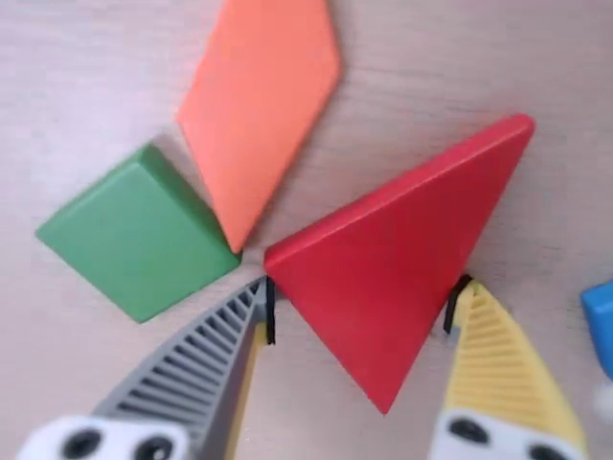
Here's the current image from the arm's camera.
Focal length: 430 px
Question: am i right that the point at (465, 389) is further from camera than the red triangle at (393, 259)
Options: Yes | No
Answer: No

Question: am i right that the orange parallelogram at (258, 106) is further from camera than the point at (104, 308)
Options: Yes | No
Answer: No

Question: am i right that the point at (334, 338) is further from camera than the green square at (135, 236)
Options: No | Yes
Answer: Yes

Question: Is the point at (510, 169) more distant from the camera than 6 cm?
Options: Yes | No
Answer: Yes

